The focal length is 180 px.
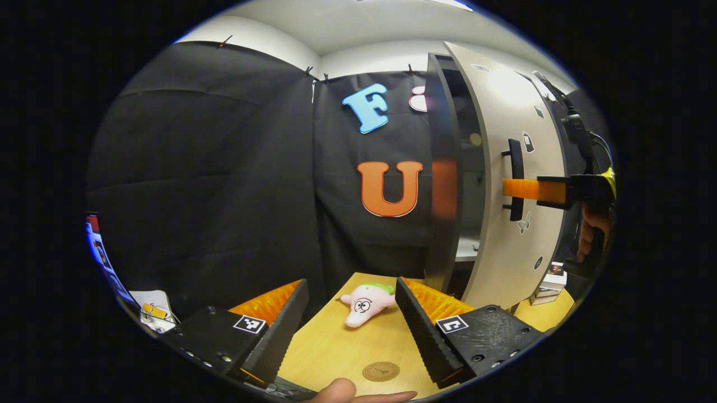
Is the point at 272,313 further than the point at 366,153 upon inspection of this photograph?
No

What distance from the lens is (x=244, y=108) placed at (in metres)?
0.572

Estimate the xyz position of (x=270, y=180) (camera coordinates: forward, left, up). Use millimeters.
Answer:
(746, 392, 119)

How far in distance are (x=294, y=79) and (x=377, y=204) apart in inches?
36.84

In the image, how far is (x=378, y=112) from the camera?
2.957ft

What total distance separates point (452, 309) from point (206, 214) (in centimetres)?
78.9

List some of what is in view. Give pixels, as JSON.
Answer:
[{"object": "handle", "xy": [516, 160]}, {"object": "wooden table", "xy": [336, 347]}, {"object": "round coaster", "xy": [381, 371]}, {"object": "cabinet", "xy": [442, 168]}, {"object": "pink star plush toy", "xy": [364, 302]}]

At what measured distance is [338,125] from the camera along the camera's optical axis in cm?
98.2

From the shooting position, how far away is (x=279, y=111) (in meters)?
0.716

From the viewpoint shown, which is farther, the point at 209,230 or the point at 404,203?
the point at 404,203

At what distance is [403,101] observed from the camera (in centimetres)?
85.0

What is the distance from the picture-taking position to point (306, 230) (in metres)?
0.912

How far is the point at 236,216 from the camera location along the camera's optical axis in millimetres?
636

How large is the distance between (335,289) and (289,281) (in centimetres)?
37.3

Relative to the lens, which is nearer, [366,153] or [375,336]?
[375,336]

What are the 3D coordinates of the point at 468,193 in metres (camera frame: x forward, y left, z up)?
(0.726, -0.526, 0.054)

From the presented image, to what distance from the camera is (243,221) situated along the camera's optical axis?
2.176 feet

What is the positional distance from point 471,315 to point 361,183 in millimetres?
920
